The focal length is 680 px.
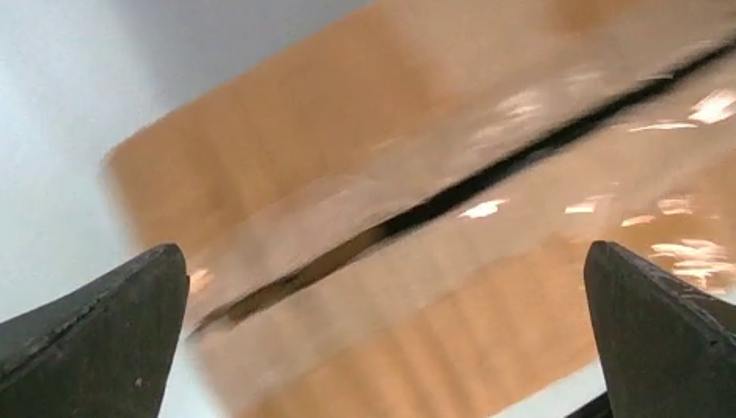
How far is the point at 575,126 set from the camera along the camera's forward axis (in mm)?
206

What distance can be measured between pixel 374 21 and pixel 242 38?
9.23 inches

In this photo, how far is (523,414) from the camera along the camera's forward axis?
16.75 inches

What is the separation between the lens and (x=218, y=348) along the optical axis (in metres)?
0.220

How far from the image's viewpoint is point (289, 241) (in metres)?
0.217

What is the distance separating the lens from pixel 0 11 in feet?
1.493

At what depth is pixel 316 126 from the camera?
8.71 inches

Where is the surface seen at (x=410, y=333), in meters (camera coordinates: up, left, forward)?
(-0.039, -0.014, 0.215)

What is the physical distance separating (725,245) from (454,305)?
3.40 inches

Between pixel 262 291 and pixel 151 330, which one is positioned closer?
pixel 151 330

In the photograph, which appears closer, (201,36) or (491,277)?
(491,277)

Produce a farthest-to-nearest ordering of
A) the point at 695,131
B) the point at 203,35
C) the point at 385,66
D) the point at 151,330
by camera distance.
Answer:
the point at 203,35 > the point at 385,66 > the point at 695,131 > the point at 151,330

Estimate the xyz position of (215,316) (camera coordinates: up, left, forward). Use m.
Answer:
(-0.034, 0.048, 0.219)

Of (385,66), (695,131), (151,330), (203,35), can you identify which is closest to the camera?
(151,330)

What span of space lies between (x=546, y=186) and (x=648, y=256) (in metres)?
0.040

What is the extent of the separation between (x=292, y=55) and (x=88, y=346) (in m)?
0.145

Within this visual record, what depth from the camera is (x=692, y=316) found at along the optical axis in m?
0.099

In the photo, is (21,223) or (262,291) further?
(21,223)

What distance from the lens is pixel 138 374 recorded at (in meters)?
0.125

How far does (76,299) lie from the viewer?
0.113 m

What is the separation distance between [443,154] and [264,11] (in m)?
0.266

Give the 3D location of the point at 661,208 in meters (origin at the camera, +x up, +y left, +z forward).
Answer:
(0.000, -0.090, 0.204)

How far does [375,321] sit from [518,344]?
4.6 cm
